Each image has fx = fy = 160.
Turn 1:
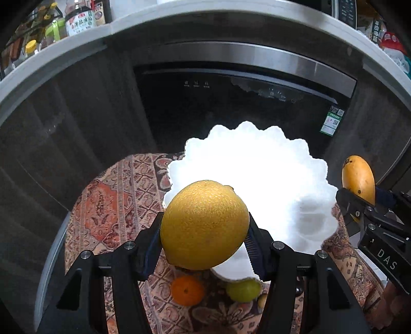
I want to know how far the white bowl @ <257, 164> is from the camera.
30.5 centimetres.
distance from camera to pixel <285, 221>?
23.1 centimetres.
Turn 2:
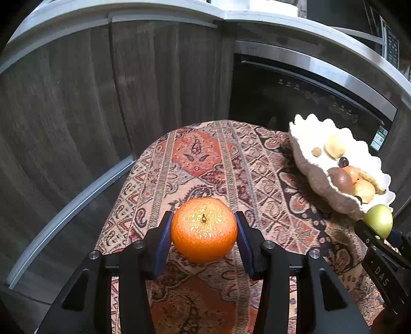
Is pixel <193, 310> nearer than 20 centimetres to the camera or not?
Yes.
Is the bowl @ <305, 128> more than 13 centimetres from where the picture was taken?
Yes.
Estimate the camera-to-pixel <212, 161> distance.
27.3 centimetres.
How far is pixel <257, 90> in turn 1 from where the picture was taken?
32.0 centimetres.
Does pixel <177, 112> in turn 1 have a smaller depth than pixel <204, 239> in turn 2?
No.
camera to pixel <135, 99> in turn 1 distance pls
45.0 centimetres.
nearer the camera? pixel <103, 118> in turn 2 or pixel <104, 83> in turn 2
Pixel <104, 83> in turn 2.
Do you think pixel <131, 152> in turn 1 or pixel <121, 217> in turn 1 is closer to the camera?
Pixel <121, 217> in turn 1.
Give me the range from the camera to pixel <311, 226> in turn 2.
18.2 centimetres.
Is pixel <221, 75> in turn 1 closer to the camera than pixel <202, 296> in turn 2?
No.
